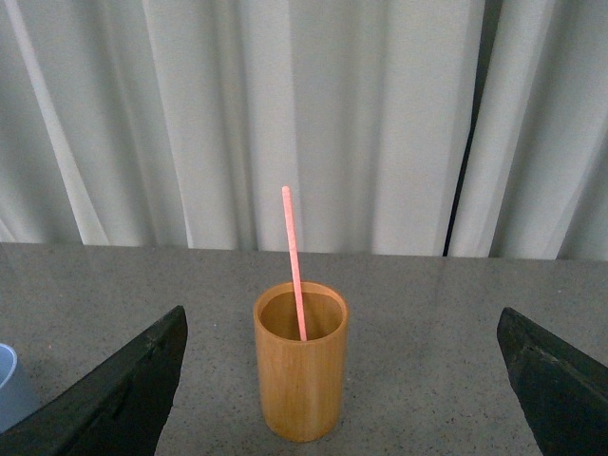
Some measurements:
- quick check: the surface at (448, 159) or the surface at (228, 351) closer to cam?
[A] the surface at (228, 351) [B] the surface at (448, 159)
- A
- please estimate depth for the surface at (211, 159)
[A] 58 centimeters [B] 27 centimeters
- A
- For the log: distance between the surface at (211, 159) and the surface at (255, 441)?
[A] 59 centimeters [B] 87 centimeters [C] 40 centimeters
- C
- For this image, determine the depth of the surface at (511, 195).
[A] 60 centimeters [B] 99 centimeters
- A
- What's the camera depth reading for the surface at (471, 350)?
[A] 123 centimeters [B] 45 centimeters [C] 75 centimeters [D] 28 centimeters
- B
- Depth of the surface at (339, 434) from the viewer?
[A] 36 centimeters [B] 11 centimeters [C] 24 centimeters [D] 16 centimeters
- A
